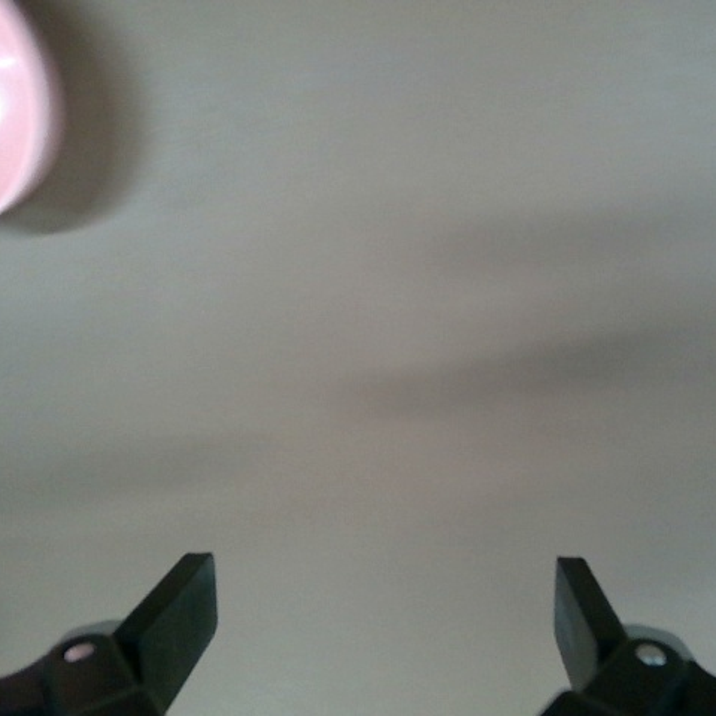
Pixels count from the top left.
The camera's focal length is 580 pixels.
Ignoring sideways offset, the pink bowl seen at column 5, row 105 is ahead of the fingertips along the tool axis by 0.168 metres.
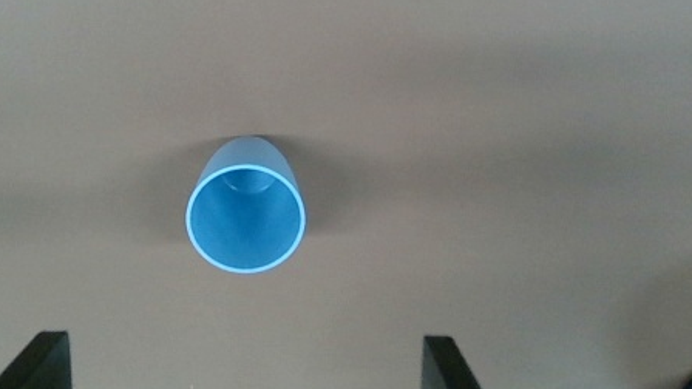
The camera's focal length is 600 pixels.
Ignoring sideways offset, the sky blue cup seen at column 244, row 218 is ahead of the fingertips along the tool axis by 0.305 metres.
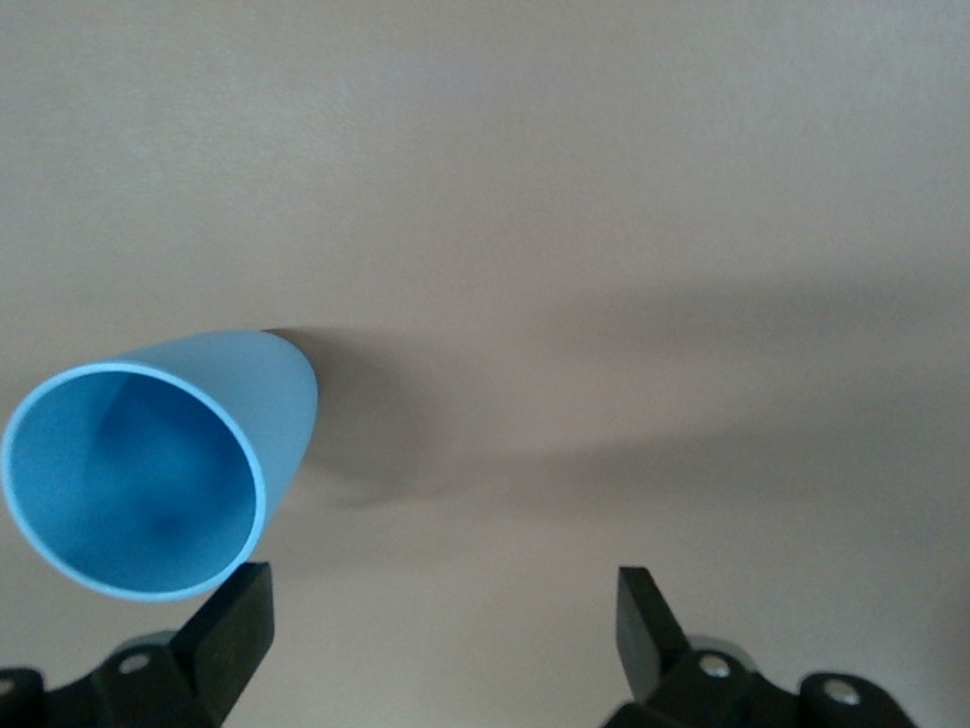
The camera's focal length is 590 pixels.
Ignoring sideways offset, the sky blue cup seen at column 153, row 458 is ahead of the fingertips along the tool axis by 0.077 metres.
